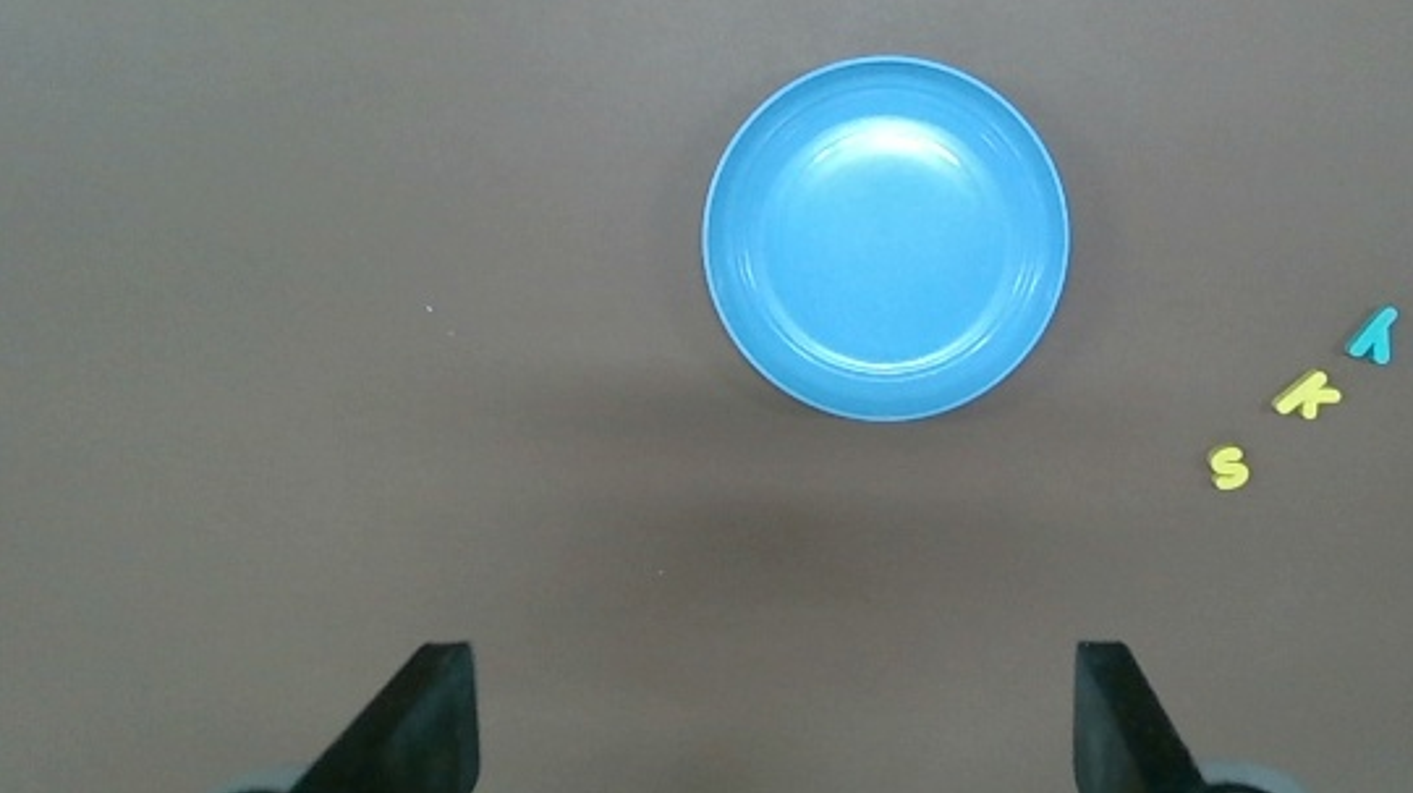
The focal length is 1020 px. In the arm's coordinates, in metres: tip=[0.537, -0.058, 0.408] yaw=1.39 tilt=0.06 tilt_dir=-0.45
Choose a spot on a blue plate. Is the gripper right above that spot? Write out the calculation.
Blue plate: pixel (883, 236)
Where the gripper would land: (835, 289)
Offset right in the image ≈ 0.027 m
Offset up in the image ≈ 0.029 m
Image right, in the arm's axes = (cos(yaw), sin(yaw)) = (cos(1.39), sin(1.39)) = (0.180, 0.984)
Image up, in the arm's axes = (-sin(yaw), cos(yaw)) = (-0.984, 0.180)
Move = offset right × image right + offset up × image up = 0.027 × (0.180, 0.984) + 0.029 × (-0.984, 0.180) = (-0.024, 0.032) m
Goal = tip + move = (0.537, -0.058) + (-0.024, 0.032) = (0.513, -0.026) m
Length of the move = √((-0.024)² + 0.032²) = 0.040 m
Lined up (within 0.02 m)? 0.040 ≥ 0.02, so no
